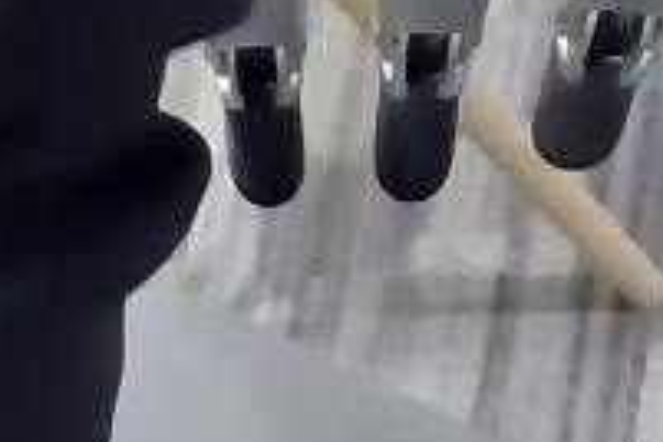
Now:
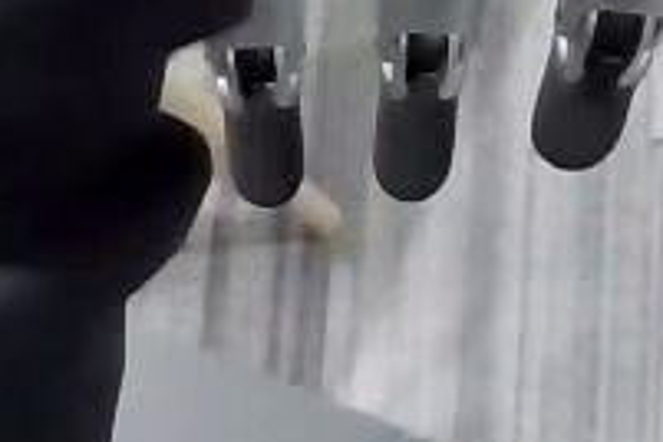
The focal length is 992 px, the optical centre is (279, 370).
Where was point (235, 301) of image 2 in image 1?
[520, 376]
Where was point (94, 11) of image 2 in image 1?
on the gripper
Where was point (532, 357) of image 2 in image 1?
out of view
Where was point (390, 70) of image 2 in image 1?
on the gripper
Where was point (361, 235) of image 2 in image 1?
out of view
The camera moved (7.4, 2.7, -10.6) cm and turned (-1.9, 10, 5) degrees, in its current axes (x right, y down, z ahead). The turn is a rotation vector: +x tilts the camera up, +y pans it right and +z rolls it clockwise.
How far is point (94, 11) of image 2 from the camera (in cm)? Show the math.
Same point in image 1: it moves with the camera, so can't triangulate
Depth by eye ≈ 5.1 cm
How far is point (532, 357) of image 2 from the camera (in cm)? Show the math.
Same point in image 1: out of view, so can't triangulate
Depth by eye ≈ 64.9 cm
